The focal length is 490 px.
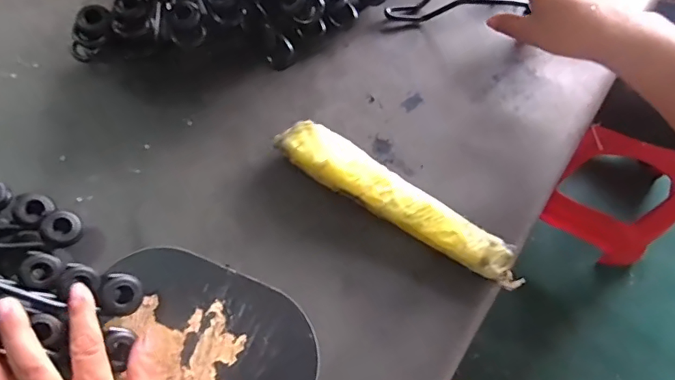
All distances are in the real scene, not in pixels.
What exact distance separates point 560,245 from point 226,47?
3.407 ft

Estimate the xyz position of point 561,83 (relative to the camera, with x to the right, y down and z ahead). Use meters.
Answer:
(0.247, -0.117, 0.540)

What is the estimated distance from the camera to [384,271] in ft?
1.497

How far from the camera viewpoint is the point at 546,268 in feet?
4.100

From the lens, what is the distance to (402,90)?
1.777 ft

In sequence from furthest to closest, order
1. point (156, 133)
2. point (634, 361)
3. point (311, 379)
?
point (634, 361) > point (156, 133) > point (311, 379)

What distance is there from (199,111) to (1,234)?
21.2 centimetres

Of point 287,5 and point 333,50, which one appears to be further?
point 333,50

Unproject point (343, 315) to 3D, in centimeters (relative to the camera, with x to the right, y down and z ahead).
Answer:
(0.5, 11.1, 43.5)

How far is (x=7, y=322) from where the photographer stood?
1.126 feet

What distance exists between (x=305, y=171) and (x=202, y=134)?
0.393 feet

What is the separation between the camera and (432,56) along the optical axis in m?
0.558

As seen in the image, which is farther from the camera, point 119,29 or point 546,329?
point 546,329

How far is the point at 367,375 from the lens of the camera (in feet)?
1.370

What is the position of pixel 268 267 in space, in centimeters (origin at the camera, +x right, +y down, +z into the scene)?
(-6.3, 7.1, 44.6)

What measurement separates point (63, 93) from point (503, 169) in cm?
47.3

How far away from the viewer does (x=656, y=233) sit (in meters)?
1.025

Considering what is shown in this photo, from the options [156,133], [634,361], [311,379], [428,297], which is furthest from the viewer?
[634,361]

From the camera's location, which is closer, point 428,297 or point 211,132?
point 428,297

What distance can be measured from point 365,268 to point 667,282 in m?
1.086

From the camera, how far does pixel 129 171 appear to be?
49.1cm

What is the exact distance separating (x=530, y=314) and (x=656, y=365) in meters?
0.280

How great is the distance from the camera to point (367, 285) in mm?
449
